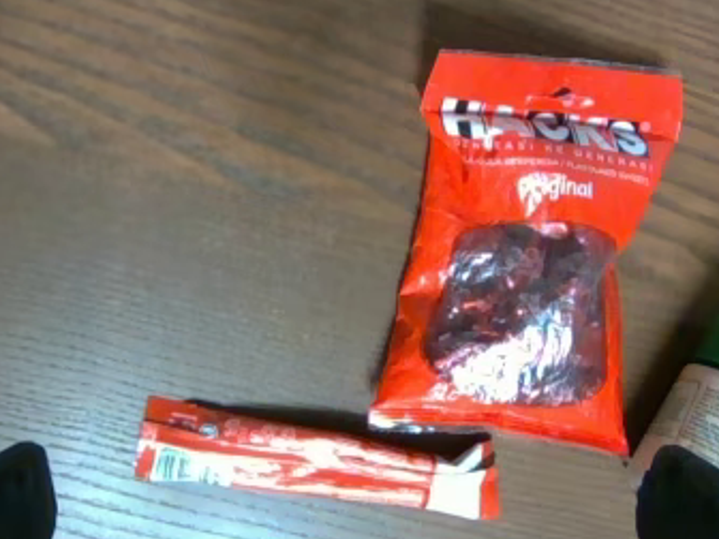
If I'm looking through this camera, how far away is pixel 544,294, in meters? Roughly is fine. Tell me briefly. Pixel 544,294 appears at a camera distance of 0.28m.
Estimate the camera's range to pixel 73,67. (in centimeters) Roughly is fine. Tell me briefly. Pixel 73,67 appears at a camera distance of 28cm.
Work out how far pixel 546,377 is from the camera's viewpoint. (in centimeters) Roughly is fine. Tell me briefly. The z-distance from the camera to pixel 546,377 is 28cm.
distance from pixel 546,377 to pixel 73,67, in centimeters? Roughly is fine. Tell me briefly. The segment joining pixel 546,377 and pixel 73,67 has a length of 23cm.
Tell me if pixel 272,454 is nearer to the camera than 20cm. no
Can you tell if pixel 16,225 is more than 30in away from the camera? no
